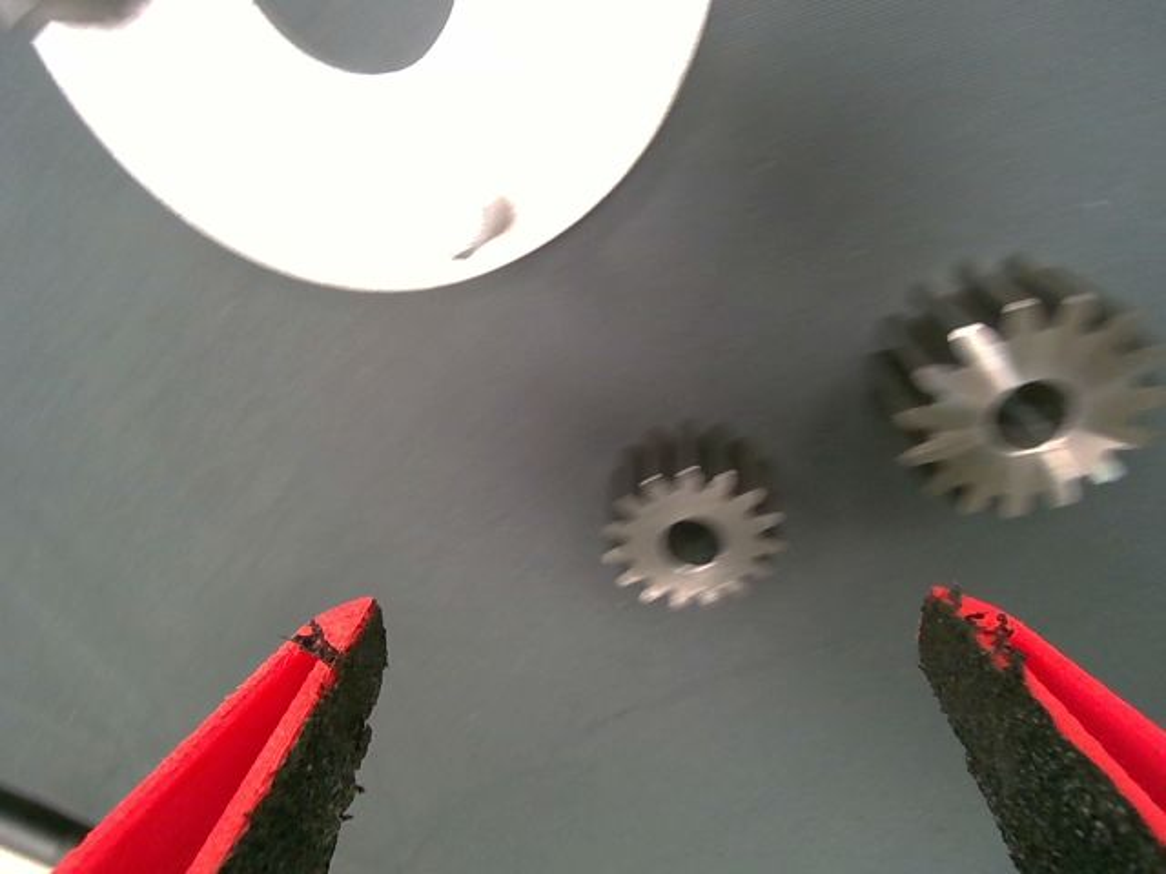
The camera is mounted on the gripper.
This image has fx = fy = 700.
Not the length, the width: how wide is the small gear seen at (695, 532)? 1.5 in
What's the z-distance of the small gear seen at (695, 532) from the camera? 6.8 in
